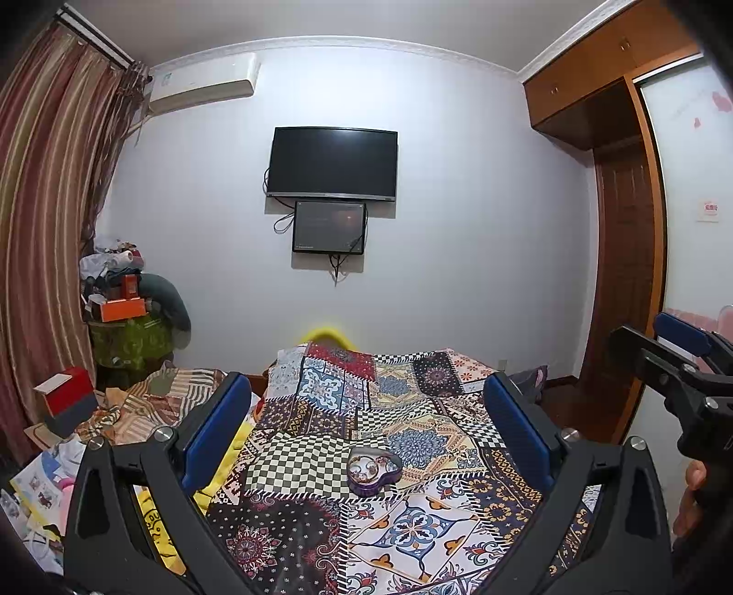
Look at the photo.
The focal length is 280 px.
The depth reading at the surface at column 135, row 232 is 1.42 m.
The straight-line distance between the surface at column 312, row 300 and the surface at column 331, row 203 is 0.57 m.
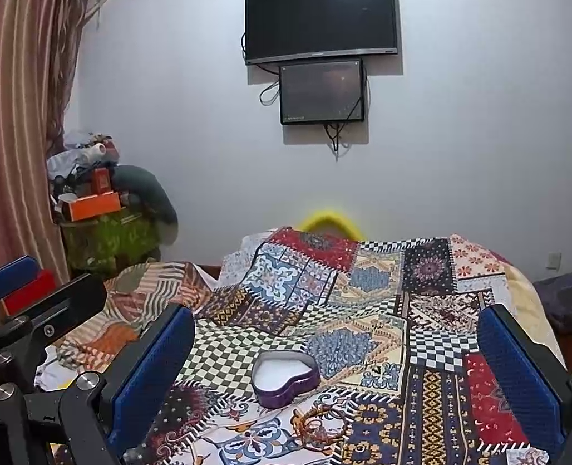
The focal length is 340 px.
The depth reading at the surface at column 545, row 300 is 1.25 m.
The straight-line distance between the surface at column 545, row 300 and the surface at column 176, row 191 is 2.03 m.
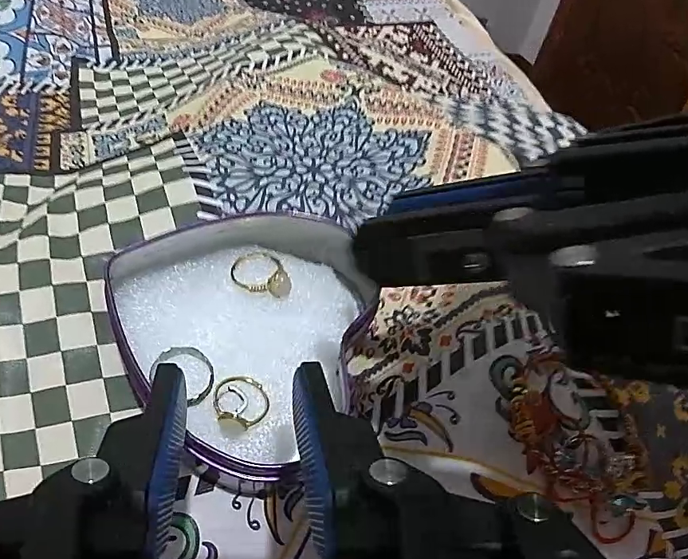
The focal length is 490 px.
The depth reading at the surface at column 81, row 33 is 0.36 m.
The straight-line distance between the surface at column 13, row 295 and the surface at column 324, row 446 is 0.15 m.
